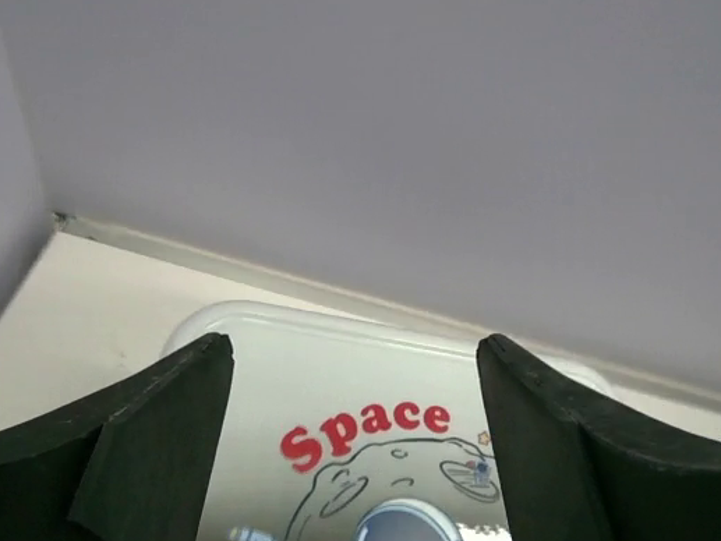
- What's the depth of the point at x=564, y=478 in this frame?
- Around 85 millimetres.
- Tell which is farther away: the lilac wall at x=414, y=119 or the luggage at x=386, y=495.
- Farther: the lilac wall
- Tell me the distance from the viewpoint to the point at x=253, y=180.
- It's roughly 608 millimetres from the lens.
- Camera-to-point at x=465, y=533 range?
- Roughly 370 millimetres from the viewpoint.
- Which one's nearer, the point at x=246, y=497 or the point at x=356, y=343?
- Closer: the point at x=246, y=497
